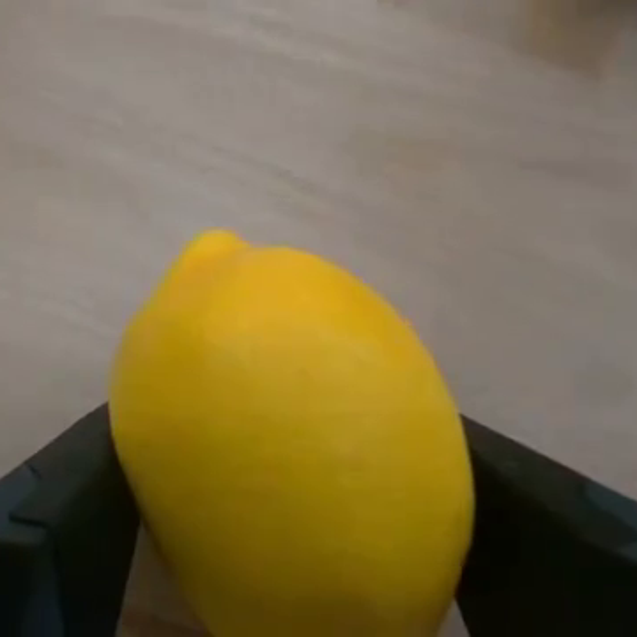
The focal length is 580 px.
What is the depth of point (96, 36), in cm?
12.6
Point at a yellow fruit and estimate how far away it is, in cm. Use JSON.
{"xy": [289, 434], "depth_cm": 7.1}
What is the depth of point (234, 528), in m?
0.072
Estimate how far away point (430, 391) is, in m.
0.077
